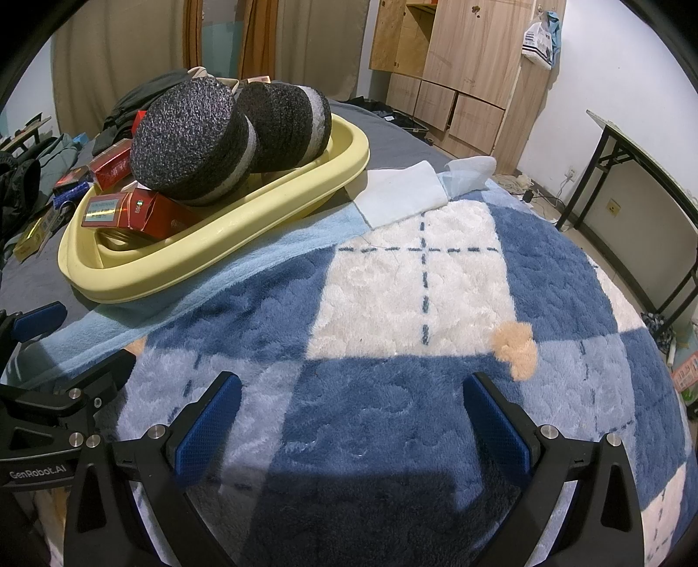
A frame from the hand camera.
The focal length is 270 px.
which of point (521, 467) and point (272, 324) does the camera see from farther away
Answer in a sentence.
That's point (272, 324).
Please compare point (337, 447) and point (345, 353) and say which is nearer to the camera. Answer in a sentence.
The closer one is point (337, 447).
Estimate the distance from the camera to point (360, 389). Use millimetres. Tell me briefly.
109 mm or so.
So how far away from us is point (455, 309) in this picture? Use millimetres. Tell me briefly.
Roughly 141 mm from the viewpoint.
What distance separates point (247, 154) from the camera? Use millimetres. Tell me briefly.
151 mm.
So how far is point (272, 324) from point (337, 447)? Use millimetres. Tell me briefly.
Best guess: 70 mm.
